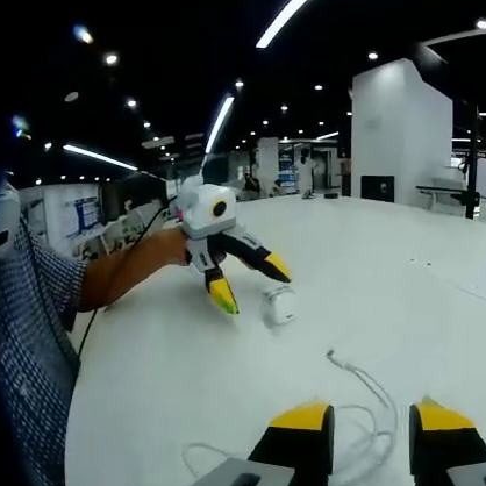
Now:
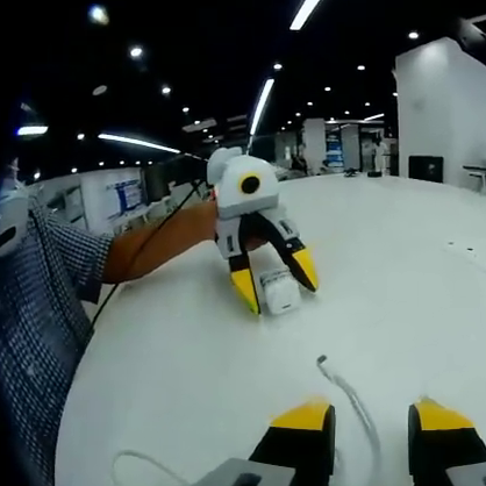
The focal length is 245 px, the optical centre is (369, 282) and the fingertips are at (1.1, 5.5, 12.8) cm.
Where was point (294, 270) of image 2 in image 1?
[270, 272]
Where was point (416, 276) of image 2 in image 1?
[387, 287]
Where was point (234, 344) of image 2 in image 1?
[220, 357]
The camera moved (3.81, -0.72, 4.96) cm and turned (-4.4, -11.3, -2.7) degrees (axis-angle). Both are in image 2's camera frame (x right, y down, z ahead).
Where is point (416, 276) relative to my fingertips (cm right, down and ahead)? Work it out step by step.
Match in image 1: (387, 287)
Lens distortion: small
Corrected for the turn = (387, 287) rotated by (4.4, 11.3, 2.7) degrees = (437, 270)
Disparity in x = 437 − 416 = 21 px
Pixels from centre = 437 − 369 = 68 px
Depth = (focal length × move right − pixels from centre × move ahead) / disparity = (245 × 3.81 − 68 × 4.96) / 21 = (933.45 − 337.28) / 21 = 596.17 / 21 = 28.4 cm
Right of the camera ≈ 5.6 cm
Down from the camera ≈ -0.8 cm
From the fingertips = (right, down, depth) − fingertips = (5.6, -0.8, 28.4) − (1.1, 5.5, 12.8) = (4.5, -6.3, 15.6) cm
Between the fingers? no
